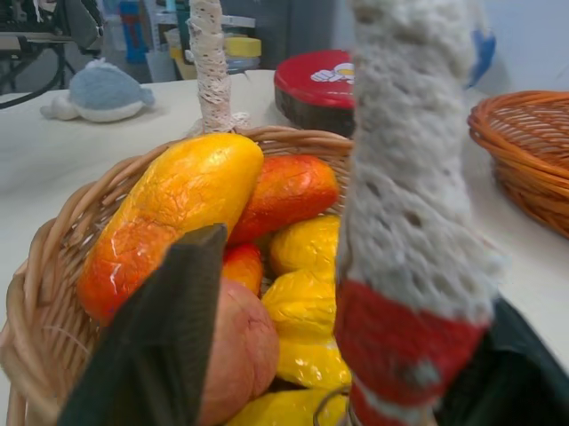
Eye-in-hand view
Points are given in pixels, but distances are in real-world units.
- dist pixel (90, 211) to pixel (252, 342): 10 centimeters
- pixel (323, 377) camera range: 15 centimeters
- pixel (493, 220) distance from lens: 31 centimeters
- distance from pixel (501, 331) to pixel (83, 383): 7 centimeters
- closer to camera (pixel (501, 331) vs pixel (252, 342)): pixel (501, 331)
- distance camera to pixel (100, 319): 14 centimeters
